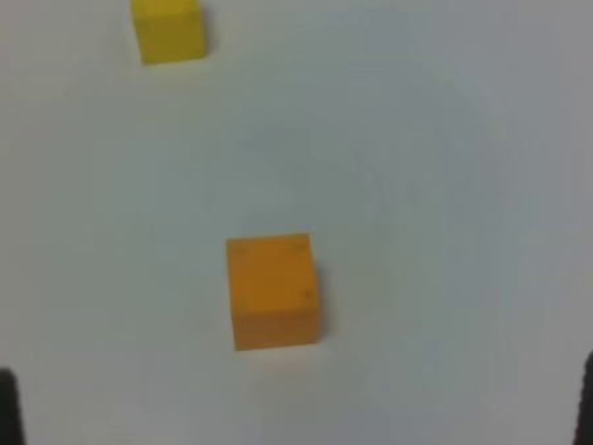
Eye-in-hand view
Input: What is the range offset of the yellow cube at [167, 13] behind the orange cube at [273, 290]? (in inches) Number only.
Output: 4.1
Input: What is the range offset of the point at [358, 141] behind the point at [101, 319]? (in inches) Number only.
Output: 3.0
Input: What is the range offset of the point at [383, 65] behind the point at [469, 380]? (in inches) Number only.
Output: 4.8
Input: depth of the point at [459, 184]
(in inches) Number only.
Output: 17.6
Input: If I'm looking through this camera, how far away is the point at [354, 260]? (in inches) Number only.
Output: 16.3
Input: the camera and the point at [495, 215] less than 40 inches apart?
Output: Yep
